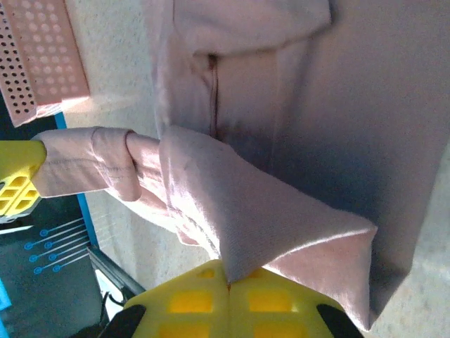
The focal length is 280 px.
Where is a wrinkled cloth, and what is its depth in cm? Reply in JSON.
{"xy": [188, 183], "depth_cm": 13.2}
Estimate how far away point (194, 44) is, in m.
0.246
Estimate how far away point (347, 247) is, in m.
0.160
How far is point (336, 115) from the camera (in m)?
0.180
